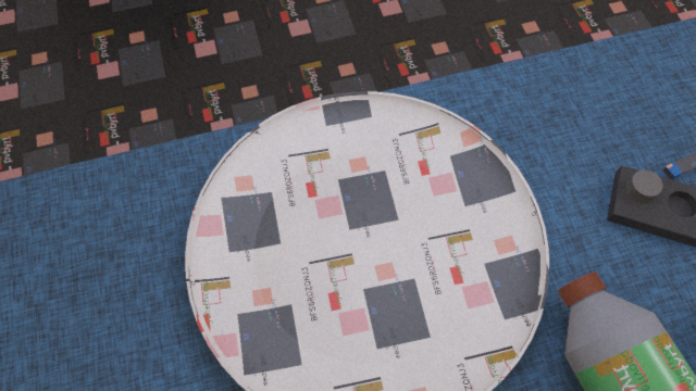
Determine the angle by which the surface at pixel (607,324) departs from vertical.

Around 49°

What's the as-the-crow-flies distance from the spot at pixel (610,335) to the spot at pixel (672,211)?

Around 157 mm

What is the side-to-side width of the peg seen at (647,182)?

Around 23 mm

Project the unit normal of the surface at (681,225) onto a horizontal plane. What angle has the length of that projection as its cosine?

Around 90°

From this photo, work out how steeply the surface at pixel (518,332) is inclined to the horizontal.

Around 27°

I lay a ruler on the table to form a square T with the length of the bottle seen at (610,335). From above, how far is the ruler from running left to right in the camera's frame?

Around 22°

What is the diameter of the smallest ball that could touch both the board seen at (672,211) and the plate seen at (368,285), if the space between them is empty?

Around 59 mm

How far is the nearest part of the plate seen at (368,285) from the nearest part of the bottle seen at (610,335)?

Around 8 mm

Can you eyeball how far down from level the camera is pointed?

Around 65°

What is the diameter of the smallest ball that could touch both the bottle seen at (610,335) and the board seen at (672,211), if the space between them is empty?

Around 66 mm

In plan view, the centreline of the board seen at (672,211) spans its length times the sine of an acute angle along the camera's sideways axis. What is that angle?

Around 70°

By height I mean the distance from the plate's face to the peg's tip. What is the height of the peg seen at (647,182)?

Around 13 mm

